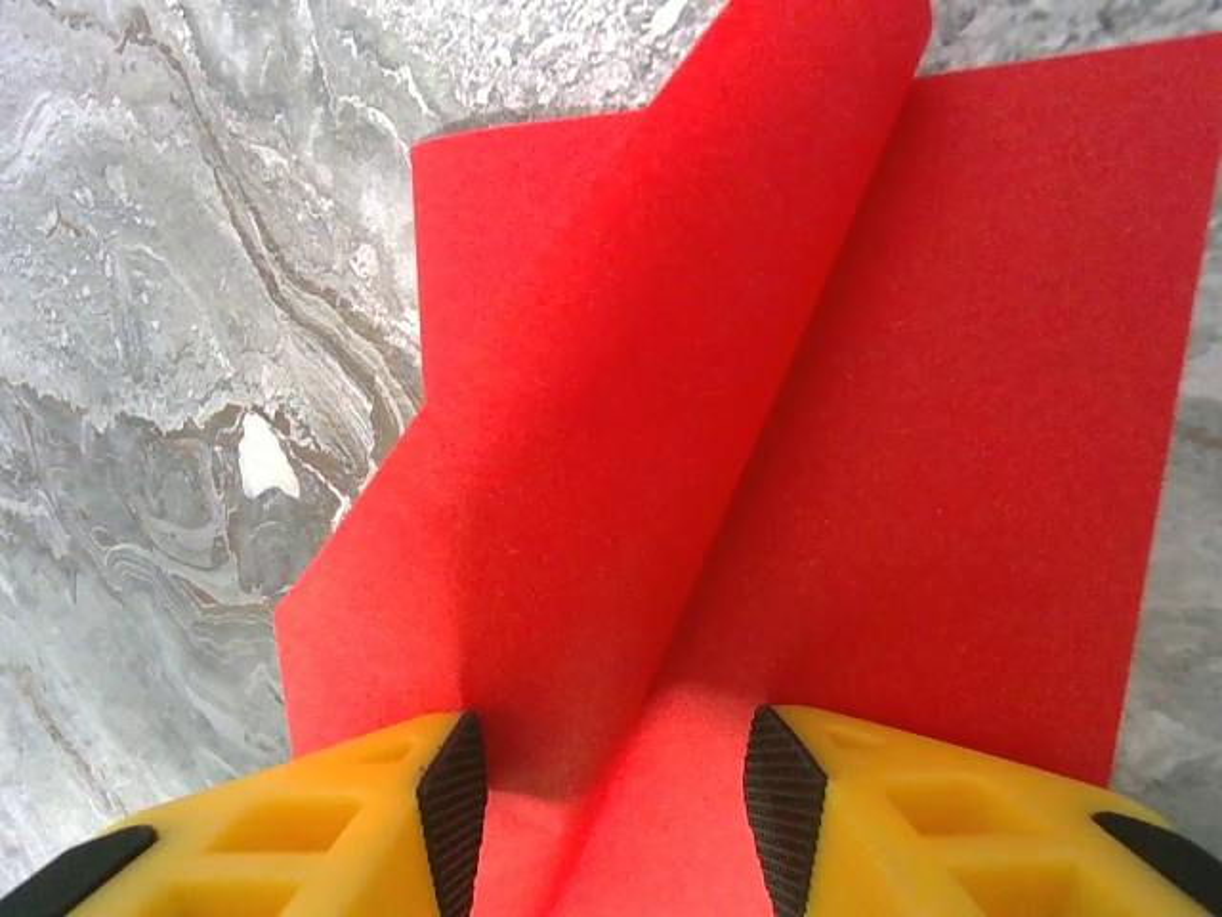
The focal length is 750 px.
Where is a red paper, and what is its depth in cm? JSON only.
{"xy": [923, 564], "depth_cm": 7.5}
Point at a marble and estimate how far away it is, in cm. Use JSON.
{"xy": [210, 333], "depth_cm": 15.4}
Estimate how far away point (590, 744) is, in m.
0.094
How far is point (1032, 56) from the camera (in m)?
0.065
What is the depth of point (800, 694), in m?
0.085
